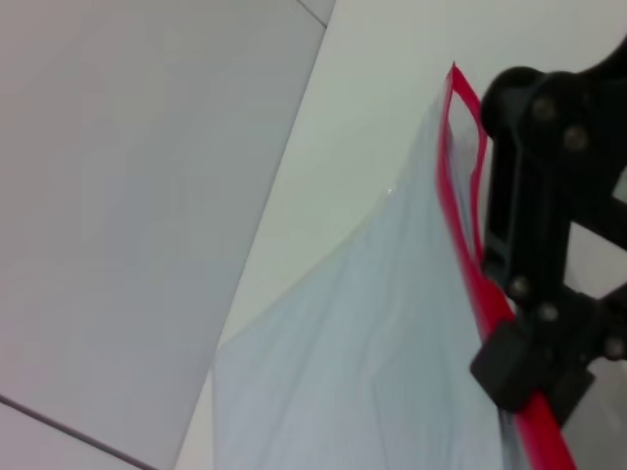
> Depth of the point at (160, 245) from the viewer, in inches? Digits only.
18.2
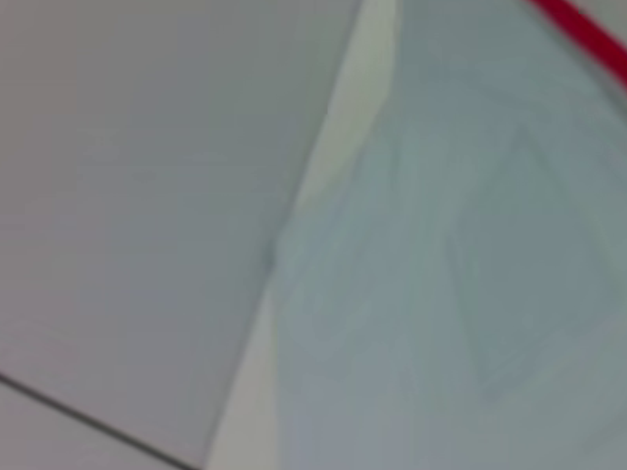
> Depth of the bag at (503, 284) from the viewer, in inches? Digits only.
13.1
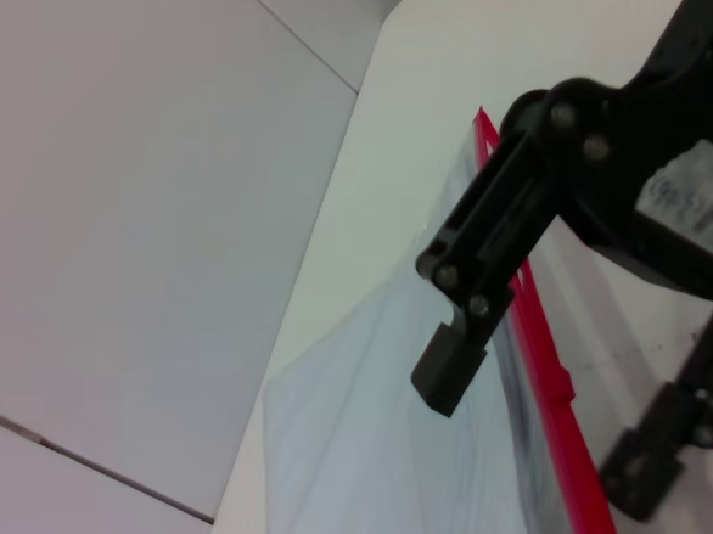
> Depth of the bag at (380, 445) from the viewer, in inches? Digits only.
13.5
